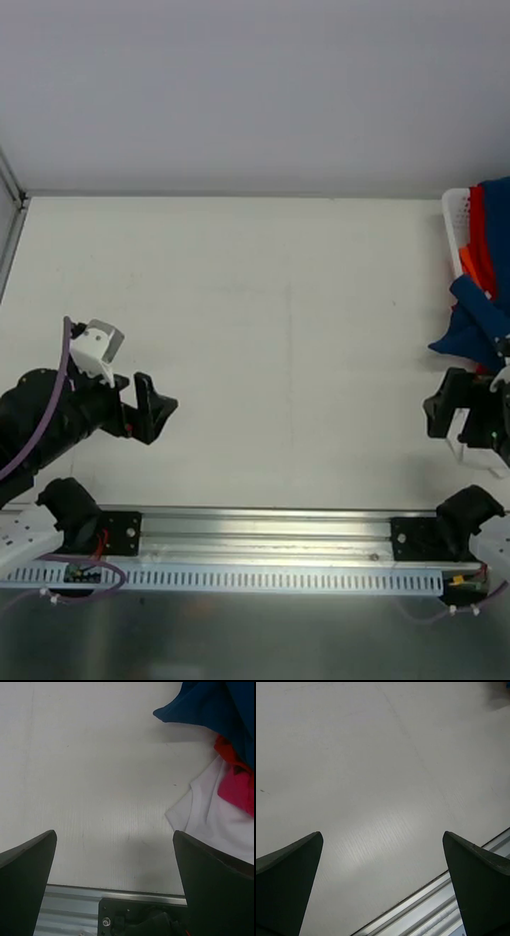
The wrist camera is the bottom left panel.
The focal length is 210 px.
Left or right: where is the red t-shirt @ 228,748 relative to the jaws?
right
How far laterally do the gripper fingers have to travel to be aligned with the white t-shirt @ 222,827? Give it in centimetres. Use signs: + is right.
+17.1
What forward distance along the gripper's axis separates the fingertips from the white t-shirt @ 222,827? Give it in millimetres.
104
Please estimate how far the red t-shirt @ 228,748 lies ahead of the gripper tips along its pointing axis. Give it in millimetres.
171
